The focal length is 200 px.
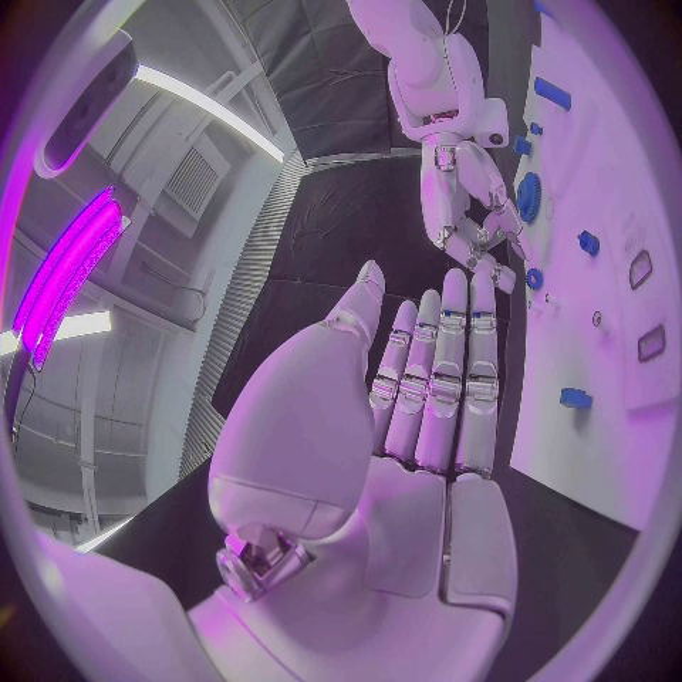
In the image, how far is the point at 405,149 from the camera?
0.940 m

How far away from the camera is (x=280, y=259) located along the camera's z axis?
3.781 feet

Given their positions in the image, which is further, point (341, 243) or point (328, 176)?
point (328, 176)

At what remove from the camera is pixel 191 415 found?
1.261 meters

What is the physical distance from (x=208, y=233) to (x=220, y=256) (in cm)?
36.7

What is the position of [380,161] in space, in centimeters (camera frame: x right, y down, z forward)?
(22.9, -92.0, 99.7)

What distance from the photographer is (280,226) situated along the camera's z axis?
1.252 m

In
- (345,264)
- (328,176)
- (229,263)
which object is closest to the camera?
(345,264)

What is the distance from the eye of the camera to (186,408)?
1285 mm

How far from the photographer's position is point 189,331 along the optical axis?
4.666ft

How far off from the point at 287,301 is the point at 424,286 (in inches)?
27.54

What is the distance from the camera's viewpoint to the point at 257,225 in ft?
4.684

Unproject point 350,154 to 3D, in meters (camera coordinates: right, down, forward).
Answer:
(0.047, -1.090, 1.133)

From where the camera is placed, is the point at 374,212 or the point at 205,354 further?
the point at 205,354

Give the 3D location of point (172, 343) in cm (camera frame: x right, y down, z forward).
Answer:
(-165.5, -0.1, 142.7)

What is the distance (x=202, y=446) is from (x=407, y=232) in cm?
172.4

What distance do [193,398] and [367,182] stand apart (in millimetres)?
1809

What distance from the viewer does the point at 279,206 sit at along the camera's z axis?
1.343m

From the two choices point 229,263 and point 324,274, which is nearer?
point 324,274

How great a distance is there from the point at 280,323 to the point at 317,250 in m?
0.381

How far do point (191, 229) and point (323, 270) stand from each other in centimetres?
161.8

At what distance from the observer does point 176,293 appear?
1.483m

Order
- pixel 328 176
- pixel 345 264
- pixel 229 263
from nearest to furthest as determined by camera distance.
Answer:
pixel 345 264 < pixel 328 176 < pixel 229 263
